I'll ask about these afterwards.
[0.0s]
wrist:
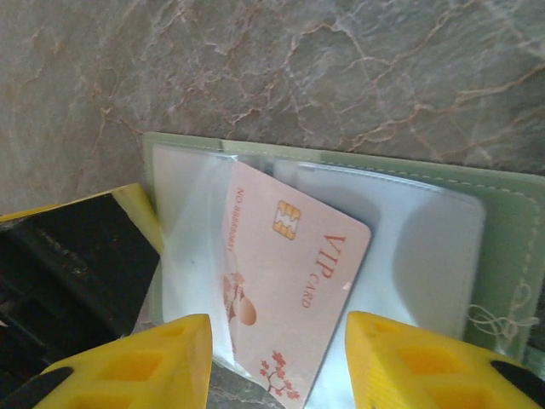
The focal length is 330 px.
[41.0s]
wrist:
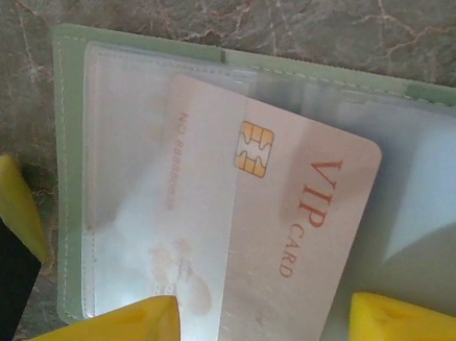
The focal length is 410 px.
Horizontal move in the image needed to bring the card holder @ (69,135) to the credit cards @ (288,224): right.
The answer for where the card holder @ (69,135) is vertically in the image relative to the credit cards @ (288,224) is up.
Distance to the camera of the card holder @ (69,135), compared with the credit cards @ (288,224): farther.
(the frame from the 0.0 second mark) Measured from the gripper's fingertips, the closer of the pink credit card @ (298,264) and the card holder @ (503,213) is the pink credit card.
